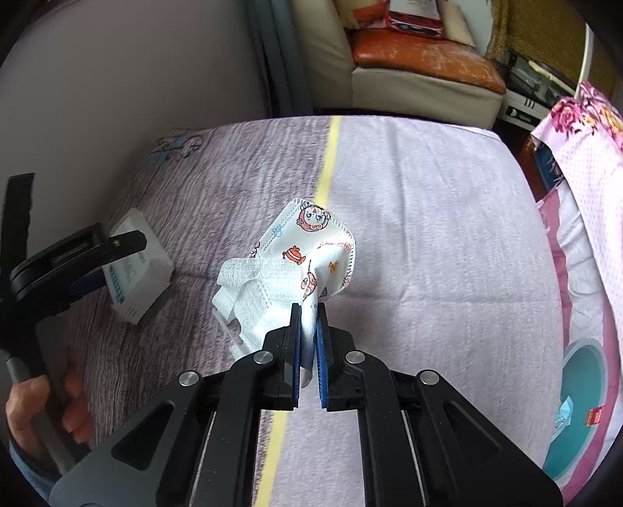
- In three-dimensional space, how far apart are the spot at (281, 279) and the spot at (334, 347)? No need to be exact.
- approximately 5cm
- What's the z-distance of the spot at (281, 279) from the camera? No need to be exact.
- approximately 12cm
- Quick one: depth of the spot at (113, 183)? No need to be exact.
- approximately 33cm
